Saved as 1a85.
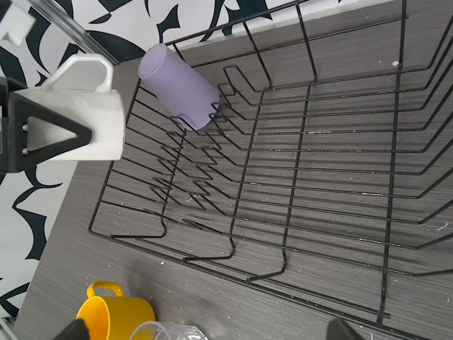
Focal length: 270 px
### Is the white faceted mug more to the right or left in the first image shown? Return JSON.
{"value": "left"}

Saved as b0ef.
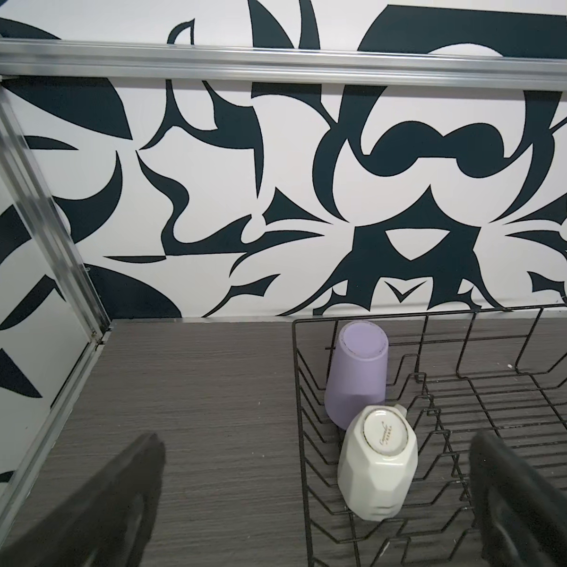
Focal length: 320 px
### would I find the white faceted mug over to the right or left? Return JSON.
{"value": "right"}

